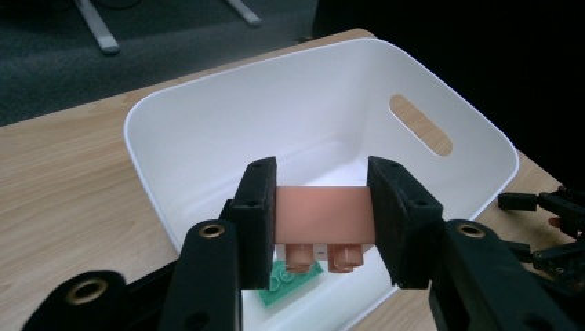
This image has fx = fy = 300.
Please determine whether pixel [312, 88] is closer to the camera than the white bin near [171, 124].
No.
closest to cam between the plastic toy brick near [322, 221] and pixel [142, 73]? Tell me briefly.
That's the plastic toy brick near [322, 221].
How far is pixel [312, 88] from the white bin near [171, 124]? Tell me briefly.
My estimate is 144 millimetres.
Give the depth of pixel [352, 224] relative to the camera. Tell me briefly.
I'd say 95 millimetres.
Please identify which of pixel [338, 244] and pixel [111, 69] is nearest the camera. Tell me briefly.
Pixel [338, 244] is nearer.
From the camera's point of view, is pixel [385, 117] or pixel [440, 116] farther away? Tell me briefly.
Pixel [385, 117] is deeper.
